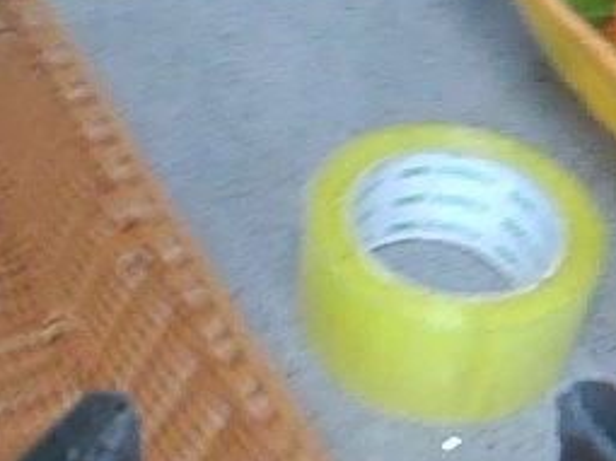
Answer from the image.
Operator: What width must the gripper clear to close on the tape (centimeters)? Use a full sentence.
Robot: The breadth of the tape is about 10.1 centimeters.
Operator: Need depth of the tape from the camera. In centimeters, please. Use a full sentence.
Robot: From the viewpoint of this photo, the tape is 40.0 centimeters away.
